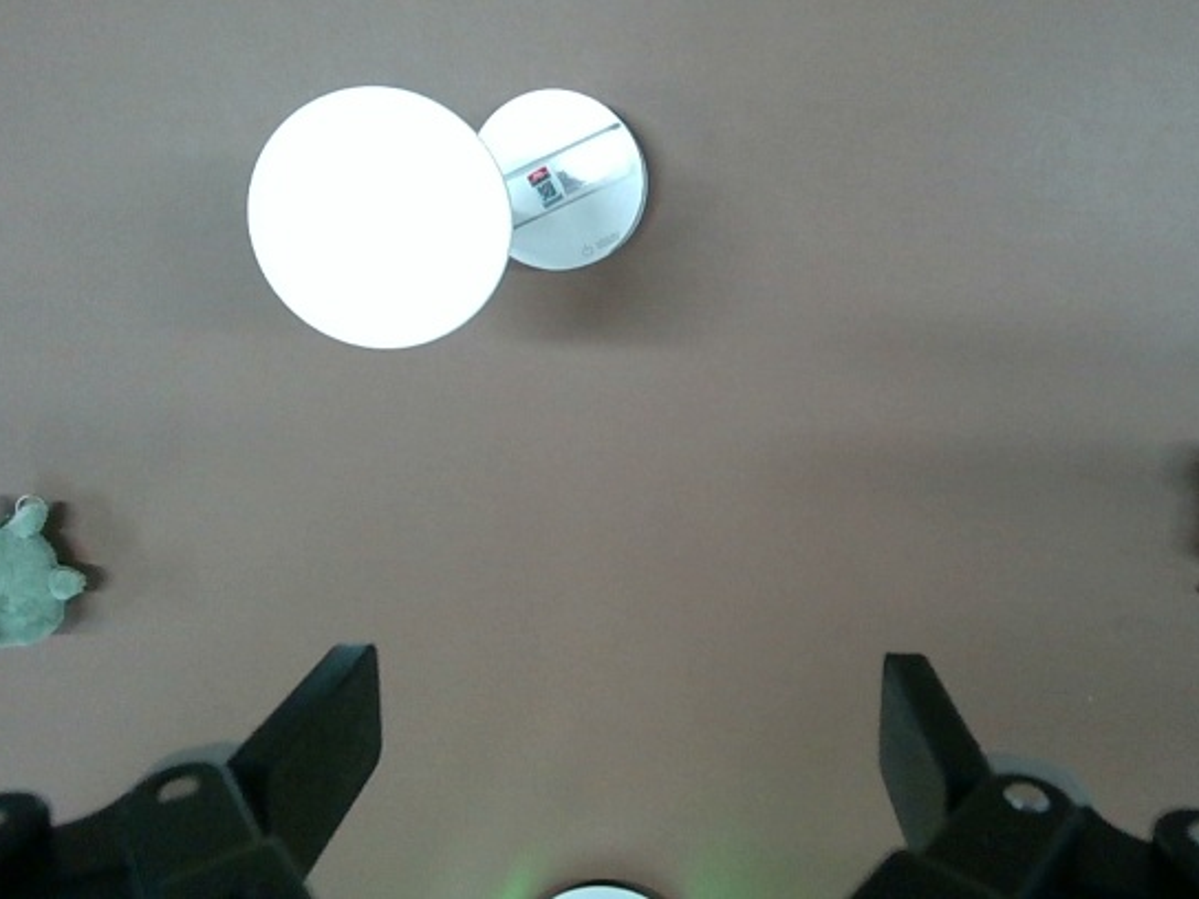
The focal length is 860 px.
- In terms of the image's left and right, which way does the green plush toy go to reach the white desk lamp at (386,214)?
- right
- With fingers that open to 14 centimeters, is the white desk lamp narrow enough for the gripper to close around it? Reply YES or NO.
- YES
- depth check: moving the green plush toy to the white desk lamp, does it go closer to the camera or farther from it?
- closer
- Looking at the frame, which way is the green plush toy from the white desk lamp, up or down?
- down
